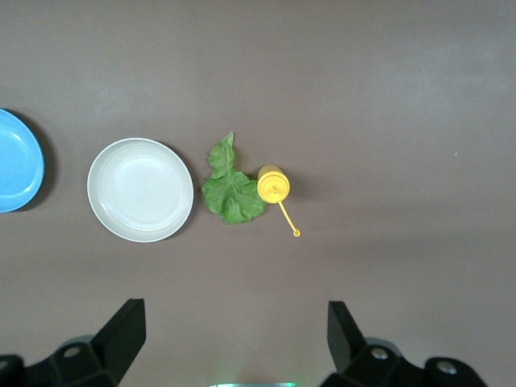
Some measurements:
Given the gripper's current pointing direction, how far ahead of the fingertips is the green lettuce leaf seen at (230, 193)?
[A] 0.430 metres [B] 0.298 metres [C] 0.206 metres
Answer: A
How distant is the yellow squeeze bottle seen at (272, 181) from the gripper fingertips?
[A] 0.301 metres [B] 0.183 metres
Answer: A
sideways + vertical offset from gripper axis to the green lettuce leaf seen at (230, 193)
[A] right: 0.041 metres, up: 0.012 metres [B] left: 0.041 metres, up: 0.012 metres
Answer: B
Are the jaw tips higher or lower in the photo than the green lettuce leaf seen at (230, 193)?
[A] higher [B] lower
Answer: B
